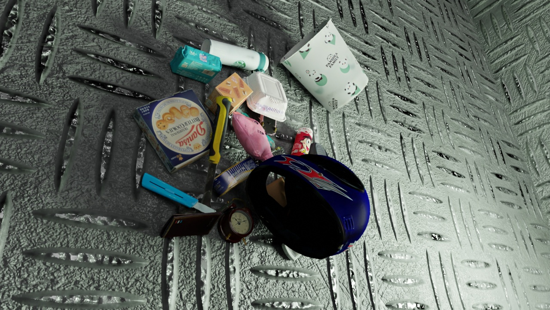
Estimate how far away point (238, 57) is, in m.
1.218
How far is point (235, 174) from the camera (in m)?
1.042
